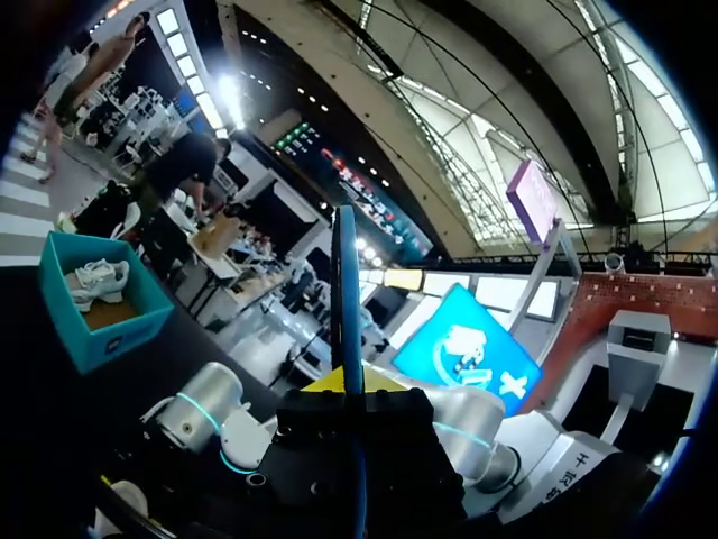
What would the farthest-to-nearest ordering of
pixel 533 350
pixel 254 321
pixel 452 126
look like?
pixel 452 126 → pixel 254 321 → pixel 533 350

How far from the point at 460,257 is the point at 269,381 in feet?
18.88

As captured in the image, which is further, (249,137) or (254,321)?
(249,137)

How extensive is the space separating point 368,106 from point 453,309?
5781 millimetres

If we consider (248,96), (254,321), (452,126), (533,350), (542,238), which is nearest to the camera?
(542,238)

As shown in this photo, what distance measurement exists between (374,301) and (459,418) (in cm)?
557.2

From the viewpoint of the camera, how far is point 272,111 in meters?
5.44

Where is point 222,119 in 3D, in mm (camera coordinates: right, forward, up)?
(-3859, 4942, 4488)

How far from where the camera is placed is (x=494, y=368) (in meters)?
1.27

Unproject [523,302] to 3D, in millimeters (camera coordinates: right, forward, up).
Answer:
(1488, 1732, -243)

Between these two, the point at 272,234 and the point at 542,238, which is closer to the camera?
the point at 542,238

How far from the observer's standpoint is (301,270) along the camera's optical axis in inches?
194.57

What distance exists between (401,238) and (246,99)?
6312 mm

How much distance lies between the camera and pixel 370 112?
501.7 centimetres

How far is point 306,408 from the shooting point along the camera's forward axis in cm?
7.3

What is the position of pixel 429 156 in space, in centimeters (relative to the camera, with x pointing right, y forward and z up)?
(193.4, 556.5, 316.3)

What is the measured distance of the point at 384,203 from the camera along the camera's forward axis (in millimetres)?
6441

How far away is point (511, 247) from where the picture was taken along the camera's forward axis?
4.59 m

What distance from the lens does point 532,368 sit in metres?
1.25

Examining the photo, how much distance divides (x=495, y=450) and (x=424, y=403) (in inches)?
17.56

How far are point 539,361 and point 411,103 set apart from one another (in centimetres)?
610.6

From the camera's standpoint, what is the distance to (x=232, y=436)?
11.97 inches

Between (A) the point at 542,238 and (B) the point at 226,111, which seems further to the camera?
(B) the point at 226,111
